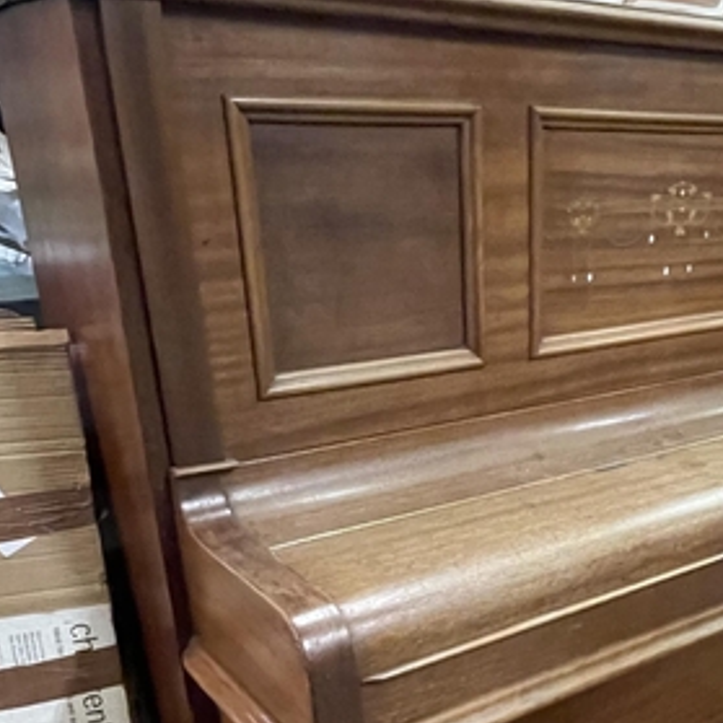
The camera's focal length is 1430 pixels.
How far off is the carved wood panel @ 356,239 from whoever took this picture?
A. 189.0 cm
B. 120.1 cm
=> A
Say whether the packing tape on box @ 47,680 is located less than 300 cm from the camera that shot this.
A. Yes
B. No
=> A
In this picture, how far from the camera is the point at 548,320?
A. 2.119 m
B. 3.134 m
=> A
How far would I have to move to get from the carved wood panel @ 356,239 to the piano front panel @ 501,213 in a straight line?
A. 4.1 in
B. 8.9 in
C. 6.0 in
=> B
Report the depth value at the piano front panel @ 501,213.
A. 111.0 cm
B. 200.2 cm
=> B
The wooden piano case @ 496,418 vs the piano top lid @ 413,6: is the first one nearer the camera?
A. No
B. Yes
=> A
